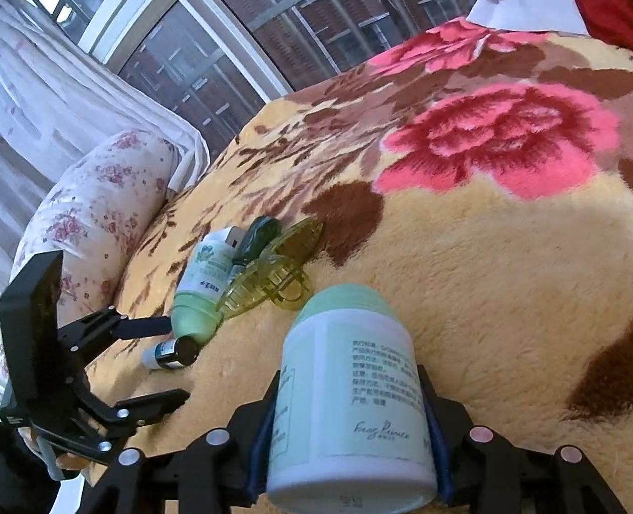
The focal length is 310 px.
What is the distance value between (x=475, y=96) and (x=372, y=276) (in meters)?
0.21

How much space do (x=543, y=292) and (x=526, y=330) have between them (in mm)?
20

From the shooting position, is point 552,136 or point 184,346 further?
point 184,346

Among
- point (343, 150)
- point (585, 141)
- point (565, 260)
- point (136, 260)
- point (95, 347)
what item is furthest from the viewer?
point (136, 260)

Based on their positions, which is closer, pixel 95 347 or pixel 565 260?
pixel 565 260

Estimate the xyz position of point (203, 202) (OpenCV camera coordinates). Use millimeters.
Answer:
(-196, -98, 512)

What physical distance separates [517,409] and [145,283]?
0.48 metres

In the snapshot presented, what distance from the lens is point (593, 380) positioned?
60 mm

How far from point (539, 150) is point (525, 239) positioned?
84 millimetres

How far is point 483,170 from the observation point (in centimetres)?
17.9

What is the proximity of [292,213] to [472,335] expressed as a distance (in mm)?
210

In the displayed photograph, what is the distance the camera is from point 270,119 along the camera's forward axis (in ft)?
1.81

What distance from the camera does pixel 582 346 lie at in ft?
0.23

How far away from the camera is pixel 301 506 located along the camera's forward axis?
0.07 metres

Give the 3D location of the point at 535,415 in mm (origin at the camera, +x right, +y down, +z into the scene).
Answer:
(65, 46, 67)

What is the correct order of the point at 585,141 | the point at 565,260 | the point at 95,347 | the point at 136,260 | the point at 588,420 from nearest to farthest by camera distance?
the point at 588,420 → the point at 565,260 → the point at 585,141 → the point at 95,347 → the point at 136,260

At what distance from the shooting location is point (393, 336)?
0.10 m

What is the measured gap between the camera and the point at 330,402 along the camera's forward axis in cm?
7.6

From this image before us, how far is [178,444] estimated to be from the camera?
149 millimetres

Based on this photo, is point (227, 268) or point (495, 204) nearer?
point (495, 204)

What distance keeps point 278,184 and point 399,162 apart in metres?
0.15

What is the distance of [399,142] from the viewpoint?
0.26 m

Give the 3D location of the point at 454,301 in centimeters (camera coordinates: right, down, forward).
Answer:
(6.0, 1.8, 12.4)
